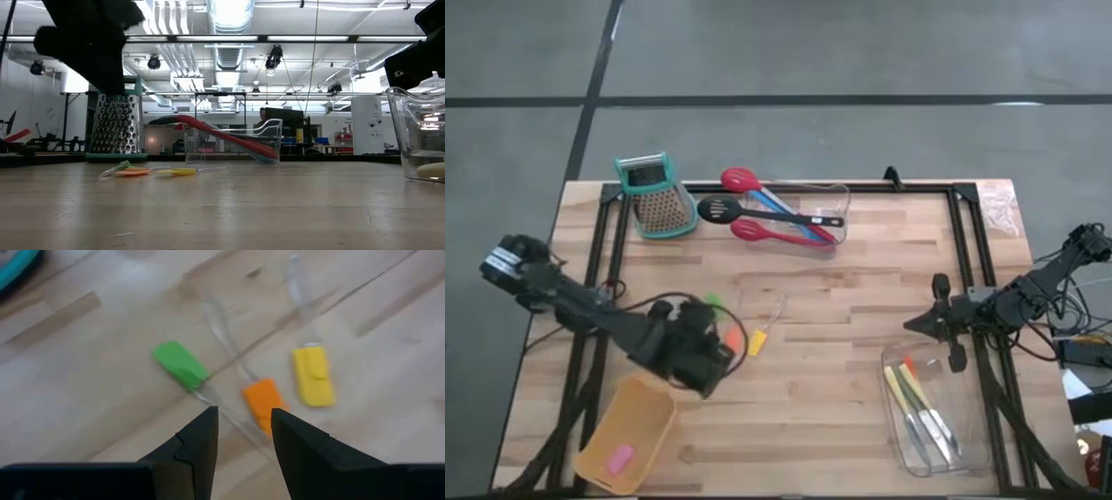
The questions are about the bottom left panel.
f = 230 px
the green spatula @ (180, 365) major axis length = 6.7 cm
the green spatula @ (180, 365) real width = 3.2 cm
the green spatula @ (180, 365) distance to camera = 25.5 cm
